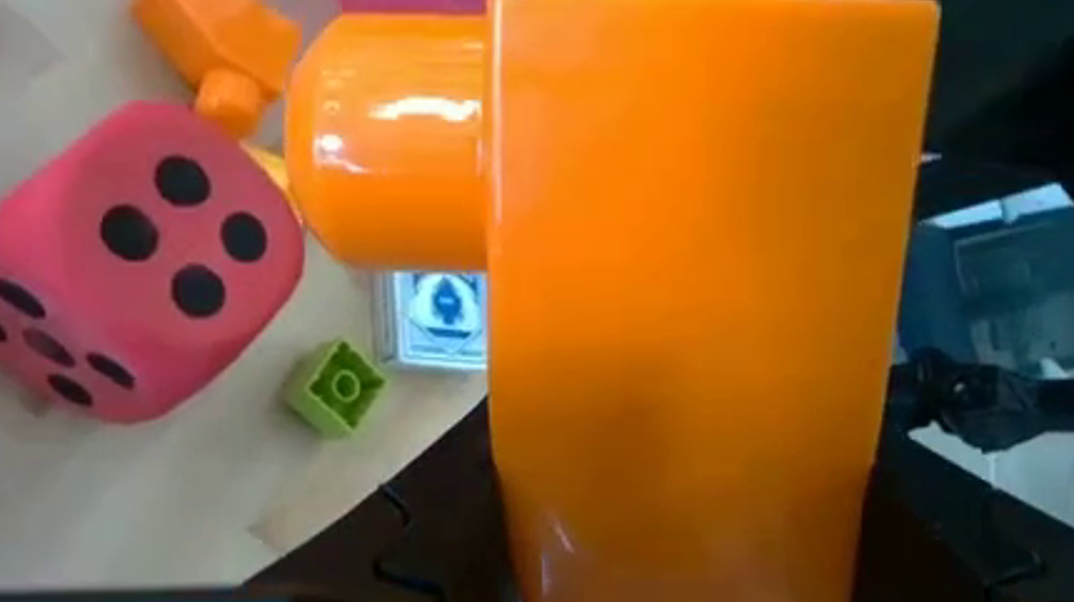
What distance is there between the small green brick at pixel x=338, y=388 and the orange brick at pixel x=683, y=320 (centimeters)? A rough figure will do.
=> 31 centimeters.
Set the gripper width for the small green brick at pixel x=338, y=388: how wide is it (centimeters)? A rough figure will do.
=> 4 centimeters.
To pick up the red die, how wide is it across (centimeters)? A rough figure will do.
=> 11 centimeters.
What's the camera's distance to the orange brick at pixel x=683, y=320 (centimeters)? A rough figure will do.
=> 7 centimeters.
Do you think the red die or the small green brick at pixel x=338, y=388 is closer to the camera?
=> The red die.
